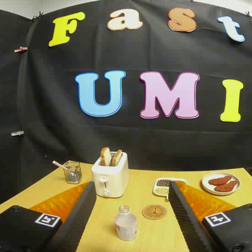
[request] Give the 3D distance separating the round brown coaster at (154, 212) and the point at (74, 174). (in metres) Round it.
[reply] ~0.41 m
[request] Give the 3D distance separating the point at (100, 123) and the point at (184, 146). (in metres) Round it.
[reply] ~0.52 m
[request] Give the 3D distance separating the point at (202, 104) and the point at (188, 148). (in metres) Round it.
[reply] ~0.31 m
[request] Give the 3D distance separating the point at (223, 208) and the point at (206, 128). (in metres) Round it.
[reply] ~0.83 m
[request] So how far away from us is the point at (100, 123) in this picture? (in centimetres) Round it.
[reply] ~88 cm
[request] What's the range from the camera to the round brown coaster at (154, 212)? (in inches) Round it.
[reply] ~18 in
